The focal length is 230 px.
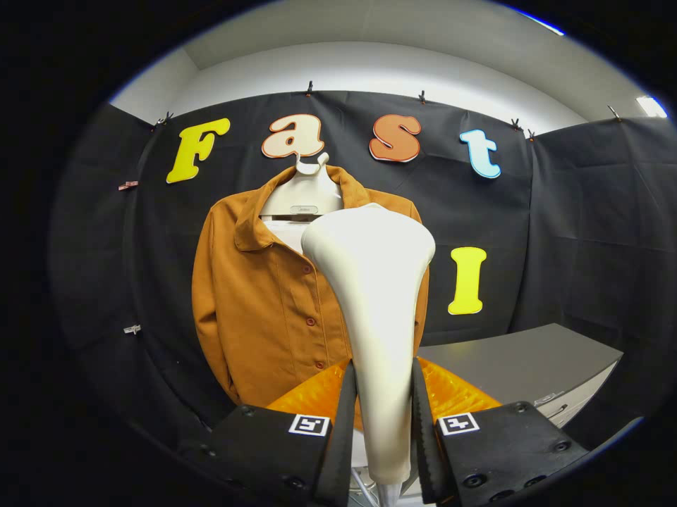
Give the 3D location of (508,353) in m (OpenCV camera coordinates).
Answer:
(0.377, 0.267, 0.372)

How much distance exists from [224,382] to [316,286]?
1.051 ft

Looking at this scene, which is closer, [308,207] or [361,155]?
[308,207]

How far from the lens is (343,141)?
0.767m

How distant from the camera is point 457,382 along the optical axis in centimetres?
8.8

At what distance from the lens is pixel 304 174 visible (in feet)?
1.303

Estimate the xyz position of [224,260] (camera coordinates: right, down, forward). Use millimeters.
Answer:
(-198, 11, 365)

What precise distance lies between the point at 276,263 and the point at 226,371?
0.915 feet

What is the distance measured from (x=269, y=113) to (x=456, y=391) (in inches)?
40.81

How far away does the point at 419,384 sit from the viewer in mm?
96

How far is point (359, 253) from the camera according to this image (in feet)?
0.415

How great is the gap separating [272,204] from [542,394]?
0.640m

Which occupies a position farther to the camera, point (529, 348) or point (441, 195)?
point (441, 195)

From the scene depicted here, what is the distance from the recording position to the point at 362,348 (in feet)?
0.379

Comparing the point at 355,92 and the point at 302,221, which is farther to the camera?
the point at 355,92

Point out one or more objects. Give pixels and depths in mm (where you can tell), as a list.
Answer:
- white garment steamer (374,282): 121 mm
- brown shirt (259,303): 361 mm
- counter (527,362): 320 mm
- white hanger (302,193)

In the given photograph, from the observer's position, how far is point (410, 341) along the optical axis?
0.382 ft

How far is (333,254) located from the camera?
130 millimetres
